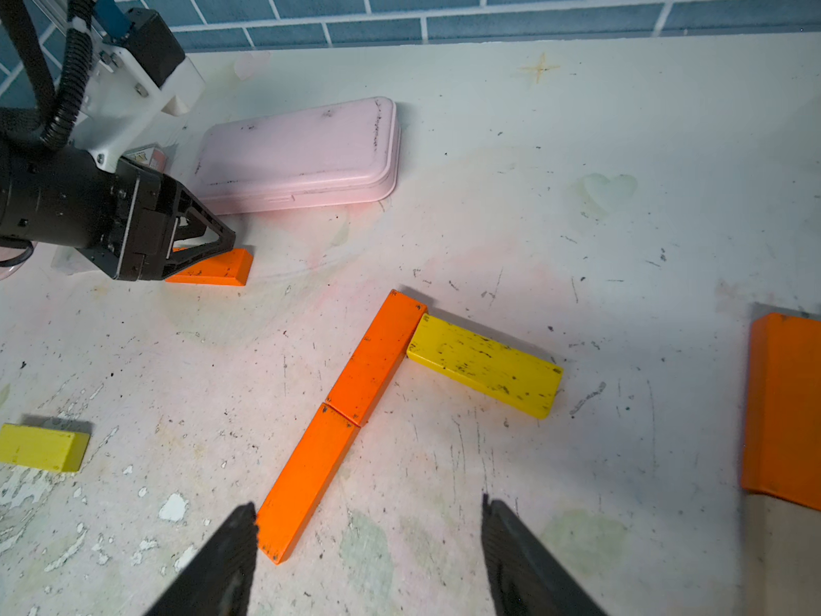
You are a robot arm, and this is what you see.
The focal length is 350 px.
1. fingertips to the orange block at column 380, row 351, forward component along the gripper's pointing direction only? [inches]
5.6 inches.
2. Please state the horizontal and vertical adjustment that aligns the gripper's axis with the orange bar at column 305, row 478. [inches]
Left: 1.4 inches, down: 3.8 inches.
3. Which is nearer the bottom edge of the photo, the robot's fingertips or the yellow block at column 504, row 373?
The robot's fingertips.
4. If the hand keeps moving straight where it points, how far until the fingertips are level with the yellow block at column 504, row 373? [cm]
11.4 centimetres.
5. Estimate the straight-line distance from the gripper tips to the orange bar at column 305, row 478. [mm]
138 millimetres.
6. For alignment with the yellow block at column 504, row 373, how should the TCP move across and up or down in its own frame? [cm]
Right: 8.7 centimetres, down: 3.4 centimetres.
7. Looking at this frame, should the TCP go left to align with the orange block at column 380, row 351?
No.
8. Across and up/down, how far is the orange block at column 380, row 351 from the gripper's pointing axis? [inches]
Right: 0.5 inches, down: 1.5 inches.
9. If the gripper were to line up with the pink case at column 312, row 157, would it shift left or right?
Left.
